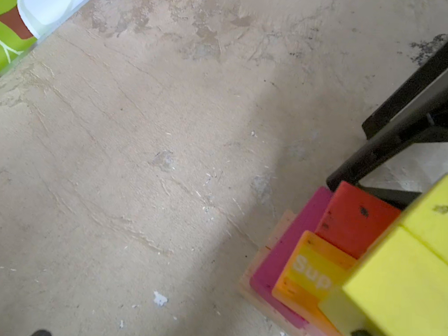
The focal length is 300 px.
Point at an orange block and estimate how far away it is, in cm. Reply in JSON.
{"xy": [319, 265], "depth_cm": 12.1}
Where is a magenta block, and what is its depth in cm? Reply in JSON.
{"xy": [265, 276], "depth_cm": 13.6}
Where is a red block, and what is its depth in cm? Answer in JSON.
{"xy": [357, 217], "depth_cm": 13.2}
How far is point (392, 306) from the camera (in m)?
0.088
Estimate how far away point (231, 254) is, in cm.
17.3
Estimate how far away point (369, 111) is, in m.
0.215
